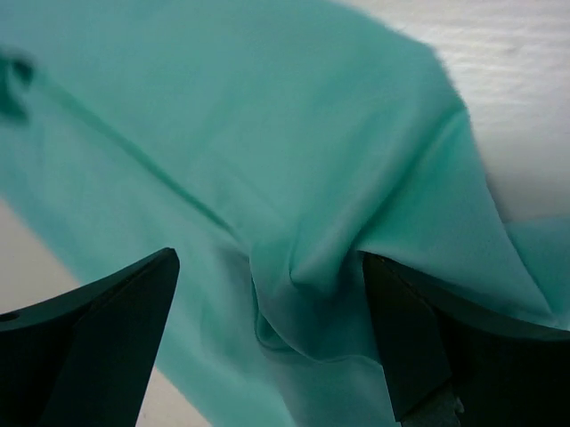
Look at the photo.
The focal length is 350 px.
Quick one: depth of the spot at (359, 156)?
13.6 cm
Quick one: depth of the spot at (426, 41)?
12.2 cm
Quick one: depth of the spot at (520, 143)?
11.5 cm
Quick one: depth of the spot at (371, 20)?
12.9 cm
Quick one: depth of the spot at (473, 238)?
11.9 cm
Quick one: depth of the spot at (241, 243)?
17.1 cm
